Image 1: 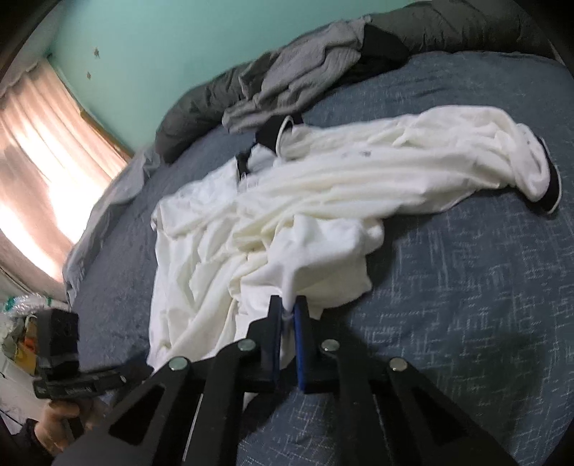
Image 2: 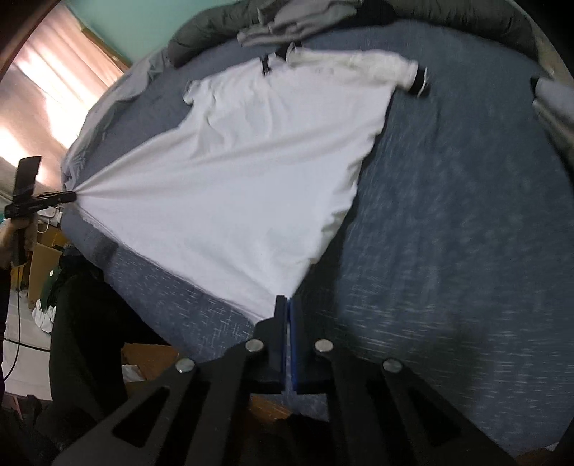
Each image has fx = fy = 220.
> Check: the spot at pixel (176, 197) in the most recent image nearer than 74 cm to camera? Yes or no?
Yes
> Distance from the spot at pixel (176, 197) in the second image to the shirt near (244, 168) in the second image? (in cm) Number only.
11.5
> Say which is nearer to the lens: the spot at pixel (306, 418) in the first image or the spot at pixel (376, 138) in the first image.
spot at pixel (306, 418) in the first image
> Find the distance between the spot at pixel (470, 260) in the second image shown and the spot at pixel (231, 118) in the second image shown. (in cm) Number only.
42.0
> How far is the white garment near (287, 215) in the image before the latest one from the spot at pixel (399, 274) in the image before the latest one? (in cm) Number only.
9.6
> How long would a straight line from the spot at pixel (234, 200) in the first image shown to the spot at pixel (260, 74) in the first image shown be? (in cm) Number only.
56.2
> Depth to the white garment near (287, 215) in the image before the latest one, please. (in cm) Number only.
17.4
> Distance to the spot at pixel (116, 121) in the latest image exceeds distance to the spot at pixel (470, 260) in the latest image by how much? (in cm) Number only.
65.5
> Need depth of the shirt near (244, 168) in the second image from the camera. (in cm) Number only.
28.8
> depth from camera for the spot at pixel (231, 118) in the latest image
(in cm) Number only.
35.1
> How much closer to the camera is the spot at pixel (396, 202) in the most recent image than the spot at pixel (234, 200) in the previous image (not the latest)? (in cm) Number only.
3.3
